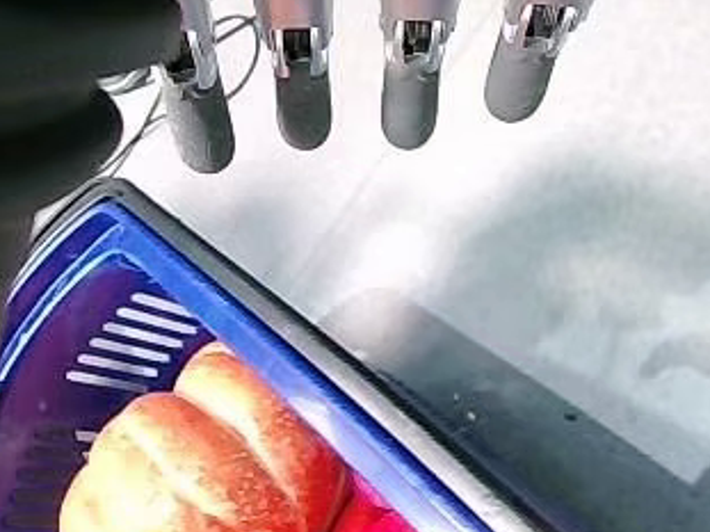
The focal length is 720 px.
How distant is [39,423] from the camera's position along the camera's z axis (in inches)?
19.19

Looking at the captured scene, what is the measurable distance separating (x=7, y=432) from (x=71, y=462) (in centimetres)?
5.0

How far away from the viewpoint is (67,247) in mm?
452

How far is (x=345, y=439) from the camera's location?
26.8 centimetres

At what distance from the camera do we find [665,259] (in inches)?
24.96

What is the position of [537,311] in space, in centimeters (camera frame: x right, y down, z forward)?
(17.1, 4.3, 68.6)

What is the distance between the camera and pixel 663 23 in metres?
0.708

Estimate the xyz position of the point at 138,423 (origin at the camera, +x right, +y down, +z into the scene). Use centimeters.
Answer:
(-12.6, 9.2, 41.7)

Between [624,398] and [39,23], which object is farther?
[624,398]

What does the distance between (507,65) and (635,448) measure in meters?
0.513

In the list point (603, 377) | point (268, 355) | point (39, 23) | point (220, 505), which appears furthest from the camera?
point (603, 377)

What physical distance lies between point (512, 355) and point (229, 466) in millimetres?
359

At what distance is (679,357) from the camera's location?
0.603 metres

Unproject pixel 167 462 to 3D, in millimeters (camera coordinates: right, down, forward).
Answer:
(-104, 109, 396)

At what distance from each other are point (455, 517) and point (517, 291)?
1.613 feet

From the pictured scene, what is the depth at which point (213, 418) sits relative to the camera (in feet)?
1.380

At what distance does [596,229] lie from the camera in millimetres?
678

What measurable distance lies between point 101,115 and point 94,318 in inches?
17.51

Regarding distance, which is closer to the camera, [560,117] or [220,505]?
[220,505]

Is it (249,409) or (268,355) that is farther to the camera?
(249,409)

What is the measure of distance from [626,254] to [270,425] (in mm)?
385

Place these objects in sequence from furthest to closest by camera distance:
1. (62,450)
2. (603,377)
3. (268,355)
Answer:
(603,377)
(62,450)
(268,355)

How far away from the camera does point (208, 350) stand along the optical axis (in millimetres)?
472
